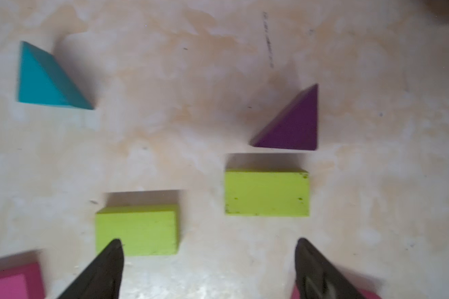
Operator: my fingertips and the purple wedge at (x=294, y=126): how far apart?
[a] 9 cm
[b] 18 cm
Robot: [a] 9 cm
Operator: How far to the side of the end effector does the lime brick at (x=267, y=193) lie?
[a] left: 4 cm
[b] right: 4 cm
Robot: [b] right: 4 cm
